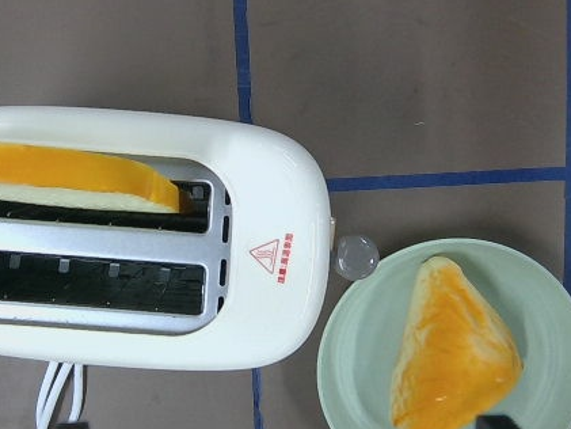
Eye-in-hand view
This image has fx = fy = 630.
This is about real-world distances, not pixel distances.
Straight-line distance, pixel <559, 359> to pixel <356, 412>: 15.6 centimetres.
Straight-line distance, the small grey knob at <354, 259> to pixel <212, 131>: 9.8 centimetres.
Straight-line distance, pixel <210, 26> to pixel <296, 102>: 8.3 centimetres.
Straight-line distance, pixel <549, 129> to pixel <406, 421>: 23.7 centimetres.
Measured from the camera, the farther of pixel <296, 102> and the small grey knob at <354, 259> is pixel <296, 102>.
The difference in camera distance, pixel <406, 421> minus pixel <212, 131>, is 15.7 centimetres.
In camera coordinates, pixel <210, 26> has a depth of 44.9 centimetres.
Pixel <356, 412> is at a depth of 49.0 centimetres.
